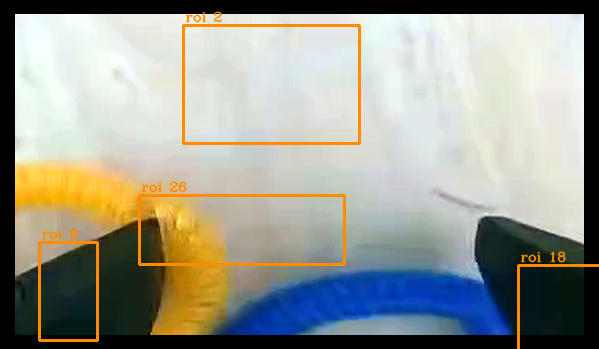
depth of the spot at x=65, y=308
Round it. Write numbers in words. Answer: Seven centimetres.
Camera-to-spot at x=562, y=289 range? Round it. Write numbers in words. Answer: Eight centimetres.
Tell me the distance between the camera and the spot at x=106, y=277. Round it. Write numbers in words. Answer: Seven centimetres.
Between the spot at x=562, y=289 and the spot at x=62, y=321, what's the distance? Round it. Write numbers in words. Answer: Seven centimetres.
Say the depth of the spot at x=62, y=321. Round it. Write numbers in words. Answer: Six centimetres.
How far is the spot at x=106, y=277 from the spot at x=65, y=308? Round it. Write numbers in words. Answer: One centimetre.
